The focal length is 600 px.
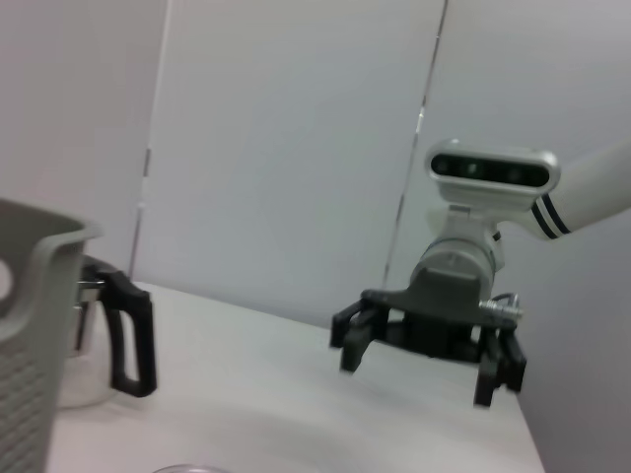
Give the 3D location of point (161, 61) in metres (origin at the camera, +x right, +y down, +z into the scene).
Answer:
(-0.223, -0.270, 0.912)

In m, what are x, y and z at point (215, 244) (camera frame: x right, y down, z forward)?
(-0.147, 0.007, 0.941)

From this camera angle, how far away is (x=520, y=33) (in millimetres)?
843

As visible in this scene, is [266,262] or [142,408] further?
[266,262]

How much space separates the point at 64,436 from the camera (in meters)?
0.476

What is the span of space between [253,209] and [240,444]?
1.540ft

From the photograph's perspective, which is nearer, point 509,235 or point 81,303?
point 81,303

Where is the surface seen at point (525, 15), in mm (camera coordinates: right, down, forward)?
(299, -312, 839)

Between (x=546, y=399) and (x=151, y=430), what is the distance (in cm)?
62.1

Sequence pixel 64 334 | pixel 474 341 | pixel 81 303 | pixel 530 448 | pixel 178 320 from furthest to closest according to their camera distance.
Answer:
1. pixel 178 320
2. pixel 530 448
3. pixel 81 303
4. pixel 474 341
5. pixel 64 334

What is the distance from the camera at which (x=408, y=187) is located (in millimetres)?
886

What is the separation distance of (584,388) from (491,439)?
0.332m

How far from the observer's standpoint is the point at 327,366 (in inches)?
29.18

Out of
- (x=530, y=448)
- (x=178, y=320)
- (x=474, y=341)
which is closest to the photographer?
(x=474, y=341)

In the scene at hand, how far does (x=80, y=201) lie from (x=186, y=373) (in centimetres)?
29.4

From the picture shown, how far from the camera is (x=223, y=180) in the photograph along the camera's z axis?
926mm

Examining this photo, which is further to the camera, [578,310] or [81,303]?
[578,310]

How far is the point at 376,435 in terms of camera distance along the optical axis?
58.3cm

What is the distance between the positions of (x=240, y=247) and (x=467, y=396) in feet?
1.322

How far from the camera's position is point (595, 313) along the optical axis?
0.868 metres

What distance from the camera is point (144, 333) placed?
1.695ft

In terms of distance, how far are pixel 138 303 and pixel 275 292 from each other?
0.438m

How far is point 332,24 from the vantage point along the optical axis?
87.6cm
